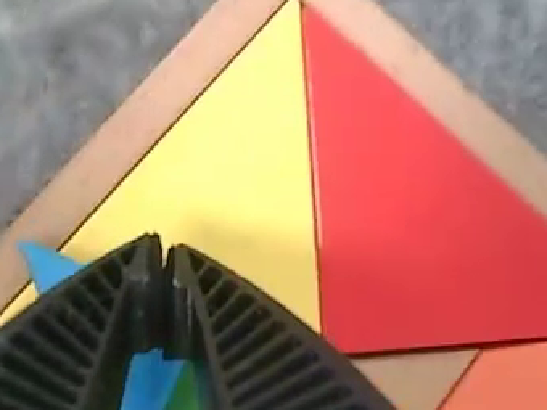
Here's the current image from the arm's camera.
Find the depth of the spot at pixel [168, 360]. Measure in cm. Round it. Roughly 13 centimetres.
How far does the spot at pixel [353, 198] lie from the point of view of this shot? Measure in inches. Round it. Around 6 inches.
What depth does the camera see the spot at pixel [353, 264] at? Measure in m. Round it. 0.15 metres, roughly.
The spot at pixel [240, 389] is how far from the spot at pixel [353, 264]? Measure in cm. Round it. About 6 centimetres, straight-line.
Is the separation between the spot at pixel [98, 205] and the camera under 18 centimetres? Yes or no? Yes.
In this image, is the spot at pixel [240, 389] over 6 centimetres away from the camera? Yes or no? Yes.
